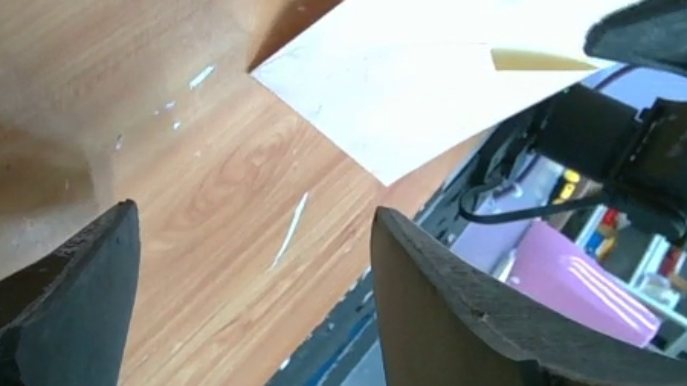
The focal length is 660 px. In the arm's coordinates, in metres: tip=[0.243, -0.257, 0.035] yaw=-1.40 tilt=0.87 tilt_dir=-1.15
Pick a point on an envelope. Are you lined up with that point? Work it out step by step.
Envelope: at (445, 48)
Spot straight below the gripper: (163, 159)
Gap right in the image ~ 0.107 m
Gap up in the image ~ -0.008 m, ignoring height (the point only appears above the landing spot because of the viewpoint)
Image right, in the arm's axes = (cos(yaw), sin(yaw)) = (cos(-1.40), sin(-1.40)) = (0.170, -0.985)
Image up, in the arm's axes = (-sin(yaw), cos(yaw)) = (0.985, 0.170)
Move = gap right * image right + gap up * image up = 0.107 * (0.170, -0.985) + (-0.008) * (0.985, 0.170) = (0.010, -0.107) m
New position = tip + move = (0.243, -0.257) + (0.010, -0.107) = (0.253, -0.364) m
Length of the move = sqrt(0.010**2 + (-0.107)**2) = 0.107 m
Lined up (within 0.02 m)? 0.107 >= 0.02, so no
